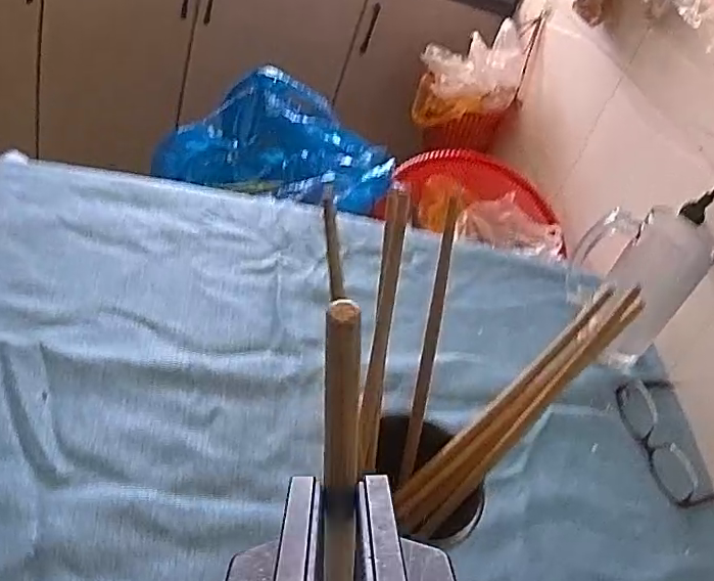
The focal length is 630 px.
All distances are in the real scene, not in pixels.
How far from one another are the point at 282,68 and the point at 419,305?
3.361ft

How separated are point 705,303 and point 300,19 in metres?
1.042

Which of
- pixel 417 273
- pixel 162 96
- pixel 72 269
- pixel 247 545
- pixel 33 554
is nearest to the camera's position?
pixel 33 554

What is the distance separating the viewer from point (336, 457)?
0.409ft

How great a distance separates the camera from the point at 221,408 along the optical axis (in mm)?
421

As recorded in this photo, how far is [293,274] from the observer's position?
1.779 ft

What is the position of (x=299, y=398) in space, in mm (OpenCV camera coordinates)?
(-41, 78, 449)

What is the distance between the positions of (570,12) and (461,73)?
260 millimetres

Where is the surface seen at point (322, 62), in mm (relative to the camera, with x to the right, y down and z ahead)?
(-79, -535, 1410)

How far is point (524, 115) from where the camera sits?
1.262 metres

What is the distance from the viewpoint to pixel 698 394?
2.337 ft

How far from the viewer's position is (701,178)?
0.756 meters

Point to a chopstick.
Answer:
(340, 407)

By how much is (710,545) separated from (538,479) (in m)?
0.189

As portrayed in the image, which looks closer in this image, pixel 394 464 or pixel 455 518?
pixel 455 518

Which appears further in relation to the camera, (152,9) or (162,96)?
(162,96)

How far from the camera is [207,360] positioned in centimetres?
44.6

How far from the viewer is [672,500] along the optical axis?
0.487 meters
